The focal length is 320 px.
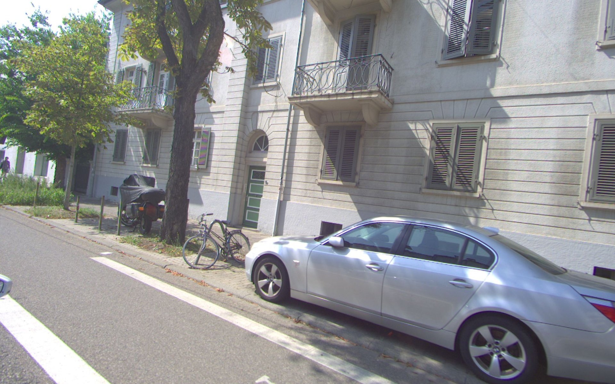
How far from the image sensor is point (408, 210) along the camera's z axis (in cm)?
870

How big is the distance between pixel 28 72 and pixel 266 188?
796cm

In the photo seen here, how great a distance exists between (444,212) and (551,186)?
2.29 m

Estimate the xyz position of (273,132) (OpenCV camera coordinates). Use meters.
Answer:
(-1.31, -2.39, 11.57)

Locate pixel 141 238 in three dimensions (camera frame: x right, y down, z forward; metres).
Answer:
(-4.12, 0.90, 7.75)

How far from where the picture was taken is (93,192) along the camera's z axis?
18195 mm

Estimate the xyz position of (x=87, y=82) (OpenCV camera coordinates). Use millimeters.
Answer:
(-7060, -3621, 10087)

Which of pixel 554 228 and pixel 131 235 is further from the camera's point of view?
pixel 131 235

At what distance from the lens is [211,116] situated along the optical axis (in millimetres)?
13140

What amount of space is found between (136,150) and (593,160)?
693 inches

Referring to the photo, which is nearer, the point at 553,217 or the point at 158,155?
the point at 553,217

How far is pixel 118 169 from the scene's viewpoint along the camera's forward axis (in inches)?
667

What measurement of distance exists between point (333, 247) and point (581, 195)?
613cm

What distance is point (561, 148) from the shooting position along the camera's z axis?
698cm

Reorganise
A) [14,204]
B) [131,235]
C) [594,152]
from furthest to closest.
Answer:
[14,204]
[131,235]
[594,152]

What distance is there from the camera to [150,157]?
15313mm

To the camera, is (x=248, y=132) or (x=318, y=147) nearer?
(x=318, y=147)

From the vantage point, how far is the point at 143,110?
1397cm

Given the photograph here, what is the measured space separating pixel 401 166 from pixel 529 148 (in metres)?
2.95

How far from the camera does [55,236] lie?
7352 mm

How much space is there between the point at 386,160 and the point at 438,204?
1.88 meters

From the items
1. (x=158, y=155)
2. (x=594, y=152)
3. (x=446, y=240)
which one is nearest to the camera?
(x=446, y=240)

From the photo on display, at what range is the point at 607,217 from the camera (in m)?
6.51
